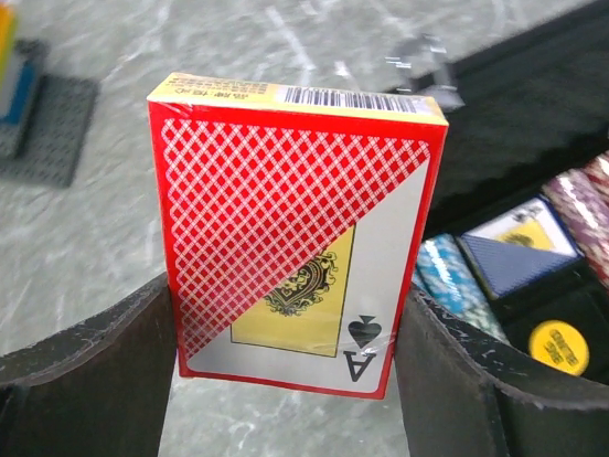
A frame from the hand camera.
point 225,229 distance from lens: 11.8 cm
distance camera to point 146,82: 54.5 cm
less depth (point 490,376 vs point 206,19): Point 490,376
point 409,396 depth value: 11.9 cm
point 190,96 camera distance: 10.3 cm
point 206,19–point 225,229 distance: 51.8 cm
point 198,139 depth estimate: 10.5 cm
